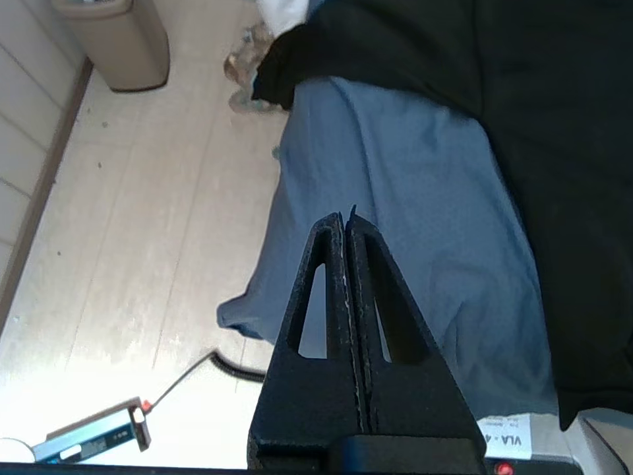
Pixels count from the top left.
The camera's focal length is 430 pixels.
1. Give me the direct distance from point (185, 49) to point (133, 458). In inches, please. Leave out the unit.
45.0
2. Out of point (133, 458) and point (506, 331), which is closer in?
point (506, 331)
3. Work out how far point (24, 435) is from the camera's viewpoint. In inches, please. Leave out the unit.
40.5
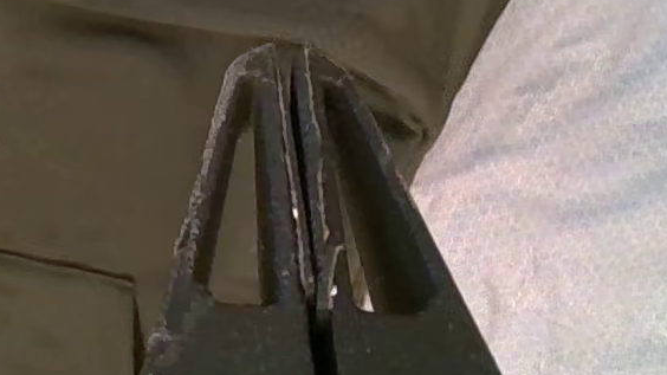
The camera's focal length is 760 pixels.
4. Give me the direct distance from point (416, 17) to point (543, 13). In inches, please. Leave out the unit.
3.6
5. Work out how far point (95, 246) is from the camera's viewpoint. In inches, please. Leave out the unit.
14.6
